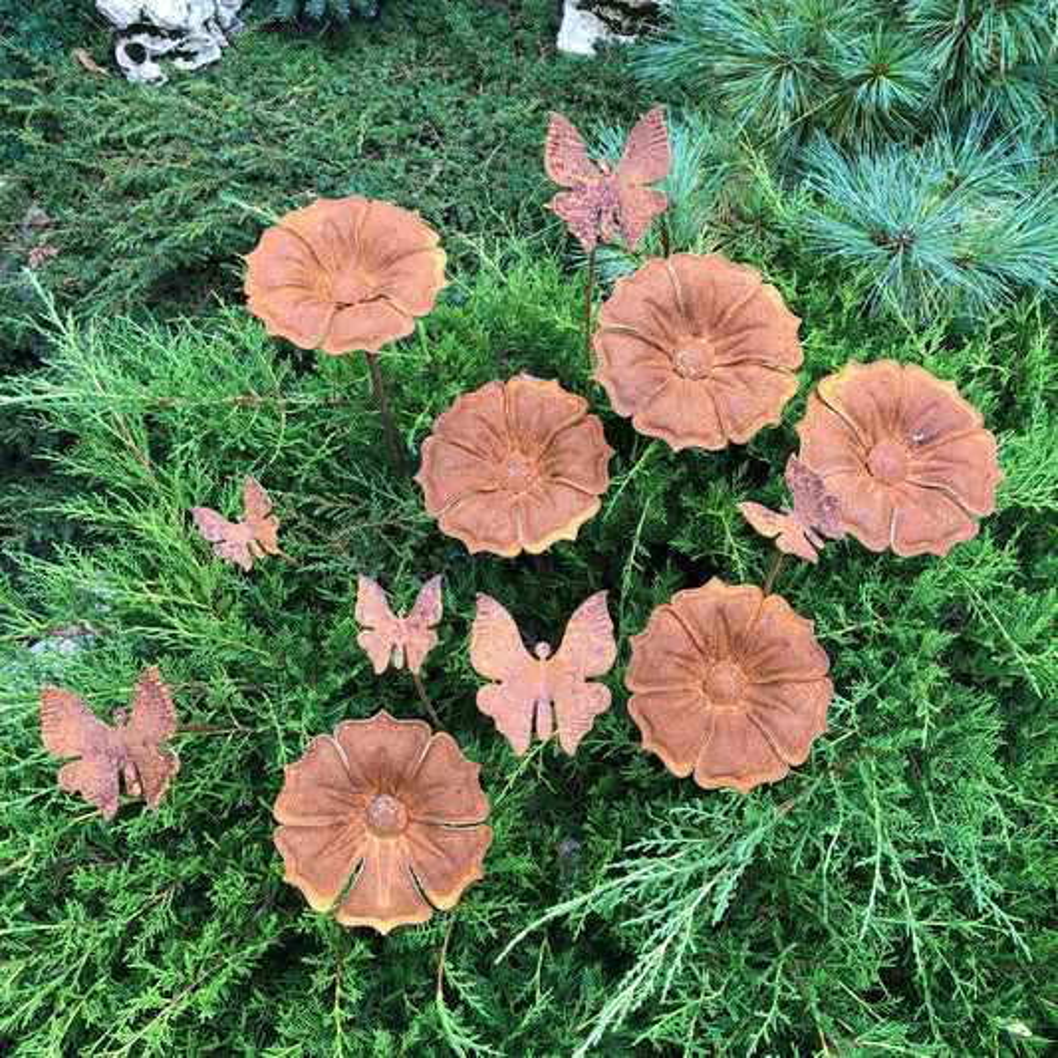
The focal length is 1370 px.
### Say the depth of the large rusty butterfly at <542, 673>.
~29.2 in

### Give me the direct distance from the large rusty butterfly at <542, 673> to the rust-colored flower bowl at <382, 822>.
~4.9 in

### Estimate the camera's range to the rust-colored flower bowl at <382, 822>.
~30.0 in

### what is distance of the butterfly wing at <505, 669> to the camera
~29.1 in

